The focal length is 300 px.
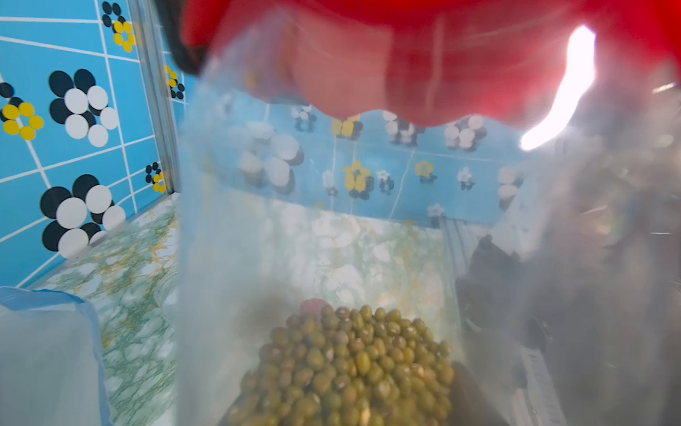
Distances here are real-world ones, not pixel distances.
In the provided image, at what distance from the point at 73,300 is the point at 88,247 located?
1.646ft

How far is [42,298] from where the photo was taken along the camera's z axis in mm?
201

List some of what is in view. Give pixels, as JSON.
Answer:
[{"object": "jar", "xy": [375, 239]}]

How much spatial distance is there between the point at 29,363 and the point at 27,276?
19.70 inches

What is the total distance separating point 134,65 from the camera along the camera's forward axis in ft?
2.191

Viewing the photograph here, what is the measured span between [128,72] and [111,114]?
0.094 m

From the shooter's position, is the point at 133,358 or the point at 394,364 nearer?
the point at 394,364

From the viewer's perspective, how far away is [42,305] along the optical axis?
0.645 feet

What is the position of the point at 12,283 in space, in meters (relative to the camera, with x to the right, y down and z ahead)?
(-0.533, 0.109, 0.509)

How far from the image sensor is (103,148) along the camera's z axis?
0.632 metres

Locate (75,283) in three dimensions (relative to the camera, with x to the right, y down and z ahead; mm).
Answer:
(-443, 112, 518)

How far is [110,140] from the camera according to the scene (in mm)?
645

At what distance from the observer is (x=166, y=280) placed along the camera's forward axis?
1.792 feet

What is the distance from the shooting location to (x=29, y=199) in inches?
20.42

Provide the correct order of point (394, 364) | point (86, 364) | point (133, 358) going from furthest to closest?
point (133, 358)
point (86, 364)
point (394, 364)

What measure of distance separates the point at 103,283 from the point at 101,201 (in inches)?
8.15

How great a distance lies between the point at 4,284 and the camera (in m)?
0.500

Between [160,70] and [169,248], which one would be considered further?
[160,70]
